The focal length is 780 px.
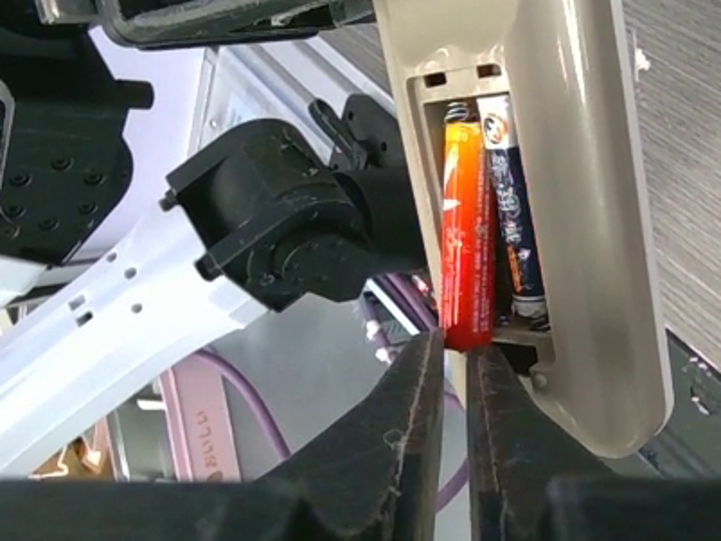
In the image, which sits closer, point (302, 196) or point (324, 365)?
point (302, 196)

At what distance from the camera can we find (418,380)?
0.12 metres

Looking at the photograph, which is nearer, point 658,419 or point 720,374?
point 658,419

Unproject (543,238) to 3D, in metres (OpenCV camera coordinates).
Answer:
(0.033, -0.006, 0.134)

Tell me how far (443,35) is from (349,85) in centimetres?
40.4

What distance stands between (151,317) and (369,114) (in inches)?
8.00

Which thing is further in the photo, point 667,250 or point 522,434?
point 667,250

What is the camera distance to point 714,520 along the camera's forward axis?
32 mm

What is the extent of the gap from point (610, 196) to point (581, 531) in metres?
0.10

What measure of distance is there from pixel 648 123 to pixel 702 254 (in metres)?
0.07

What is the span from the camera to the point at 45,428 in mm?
395

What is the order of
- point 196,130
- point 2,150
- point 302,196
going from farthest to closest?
1. point 196,130
2. point 302,196
3. point 2,150

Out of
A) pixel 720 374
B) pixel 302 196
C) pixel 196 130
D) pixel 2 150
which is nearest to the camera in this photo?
pixel 2 150

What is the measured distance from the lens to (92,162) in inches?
11.10

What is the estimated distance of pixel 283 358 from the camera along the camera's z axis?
0.66 metres

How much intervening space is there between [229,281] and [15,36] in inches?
5.90

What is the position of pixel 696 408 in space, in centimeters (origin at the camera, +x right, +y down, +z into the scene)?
(15.6, 6.5, 34.4)

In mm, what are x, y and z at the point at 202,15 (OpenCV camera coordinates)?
(-29, -47, 148)

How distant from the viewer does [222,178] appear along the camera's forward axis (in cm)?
38.7

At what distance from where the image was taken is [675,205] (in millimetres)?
339

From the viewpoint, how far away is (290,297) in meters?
0.41

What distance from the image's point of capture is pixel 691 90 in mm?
325

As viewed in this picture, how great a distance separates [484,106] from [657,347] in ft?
0.18
